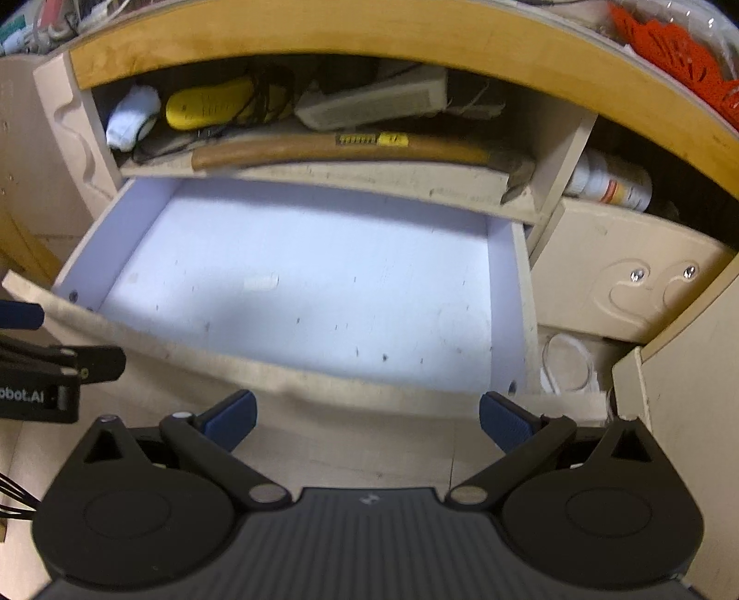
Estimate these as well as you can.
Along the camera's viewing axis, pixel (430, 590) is 3.3 cm out.
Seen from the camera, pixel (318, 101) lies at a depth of 29.8 cm.
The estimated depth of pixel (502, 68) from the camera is 17.3 cm.
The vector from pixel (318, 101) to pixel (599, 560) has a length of 36.5 cm.
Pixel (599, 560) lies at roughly 3.1 cm from the camera.
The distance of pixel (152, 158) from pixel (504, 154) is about 36.5 cm.
